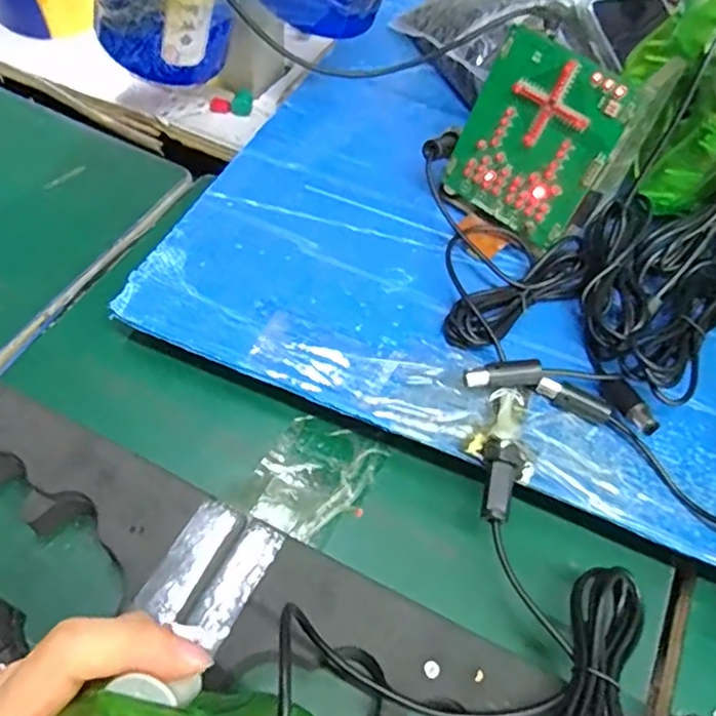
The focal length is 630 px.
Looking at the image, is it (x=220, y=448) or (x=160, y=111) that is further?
(x=160, y=111)

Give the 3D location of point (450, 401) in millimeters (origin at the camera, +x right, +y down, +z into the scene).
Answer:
(52, 24, 349)

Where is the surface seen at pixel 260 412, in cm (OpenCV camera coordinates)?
(-5.9, 3.3, 38.1)

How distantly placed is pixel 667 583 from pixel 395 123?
1.196 feet

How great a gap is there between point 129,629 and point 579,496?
0.739 ft

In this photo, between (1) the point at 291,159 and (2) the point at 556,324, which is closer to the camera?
(2) the point at 556,324

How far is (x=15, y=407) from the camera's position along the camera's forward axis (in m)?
0.336

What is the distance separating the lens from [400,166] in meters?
0.462

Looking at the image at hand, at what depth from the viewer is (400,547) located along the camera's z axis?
0.341 meters

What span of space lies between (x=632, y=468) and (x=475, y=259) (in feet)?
0.526

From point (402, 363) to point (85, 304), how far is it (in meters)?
0.215

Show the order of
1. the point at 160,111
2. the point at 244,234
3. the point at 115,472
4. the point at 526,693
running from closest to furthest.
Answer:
the point at 526,693
the point at 115,472
the point at 244,234
the point at 160,111

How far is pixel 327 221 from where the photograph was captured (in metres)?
0.423

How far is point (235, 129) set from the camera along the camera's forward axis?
0.530 m

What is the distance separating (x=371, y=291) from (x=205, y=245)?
112mm

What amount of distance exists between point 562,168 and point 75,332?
1.040ft

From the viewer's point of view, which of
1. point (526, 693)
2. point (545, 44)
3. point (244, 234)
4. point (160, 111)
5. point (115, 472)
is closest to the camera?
point (526, 693)

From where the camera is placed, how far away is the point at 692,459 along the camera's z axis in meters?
0.340

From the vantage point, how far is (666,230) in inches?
15.15

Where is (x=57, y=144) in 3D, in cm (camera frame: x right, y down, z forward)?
(-23.8, -17.0, 49.9)

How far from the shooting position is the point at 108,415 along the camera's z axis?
36.9 centimetres

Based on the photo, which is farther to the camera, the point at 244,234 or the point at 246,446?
the point at 244,234

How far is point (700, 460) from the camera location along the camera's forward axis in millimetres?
340
